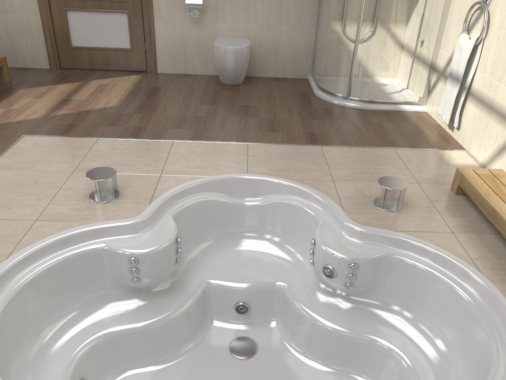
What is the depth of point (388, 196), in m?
2.240
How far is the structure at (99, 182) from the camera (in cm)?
226.6
